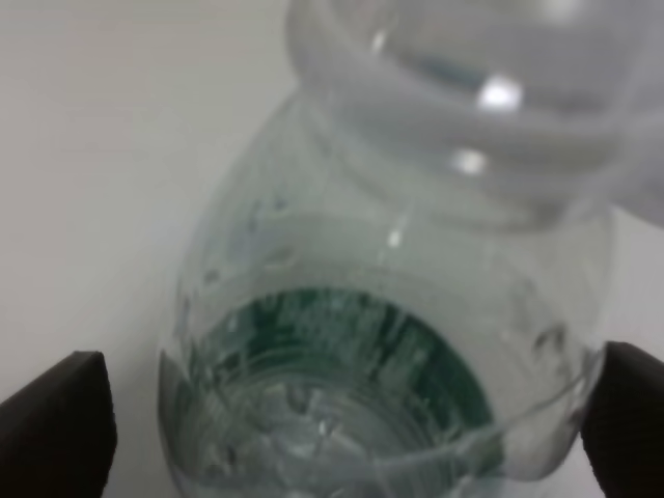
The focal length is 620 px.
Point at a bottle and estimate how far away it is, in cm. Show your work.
Pixel: (388, 225)
Endpoints: (191, 249), (610, 249)
Size in pixels = 610 − 191 = 419 px
Physical size ≈ 16.9 cm
Distance = focal length × physical size ÷ size in pixels = 620 × 16.9 ÷ 419 = 25.0 cm
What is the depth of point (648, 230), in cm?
27.4
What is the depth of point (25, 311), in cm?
19.7
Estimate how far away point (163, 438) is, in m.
0.178
